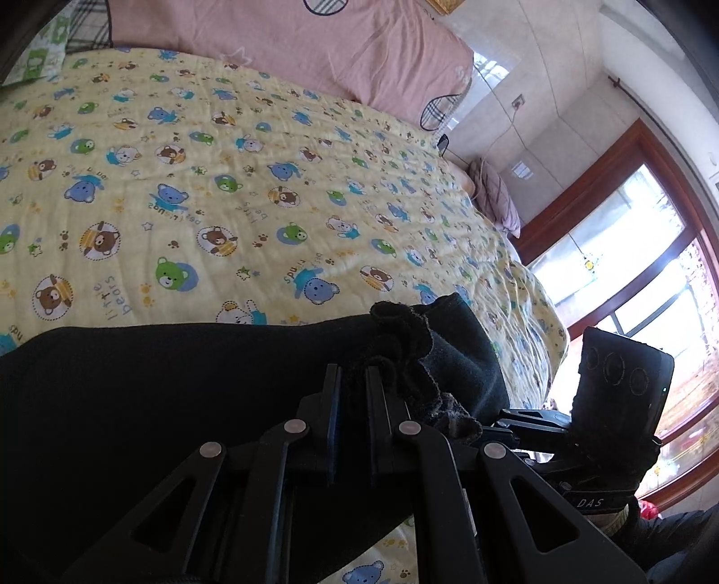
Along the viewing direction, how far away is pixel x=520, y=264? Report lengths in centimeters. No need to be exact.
approximately 61 cm
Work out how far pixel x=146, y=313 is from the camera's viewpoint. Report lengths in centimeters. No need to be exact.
approximately 12 cm
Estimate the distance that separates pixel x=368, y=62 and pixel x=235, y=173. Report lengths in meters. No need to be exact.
approximately 0.50 m
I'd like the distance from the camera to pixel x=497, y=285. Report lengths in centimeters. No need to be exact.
approximately 45 cm
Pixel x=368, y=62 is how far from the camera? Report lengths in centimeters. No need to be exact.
approximately 46 cm
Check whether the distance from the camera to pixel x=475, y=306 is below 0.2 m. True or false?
false
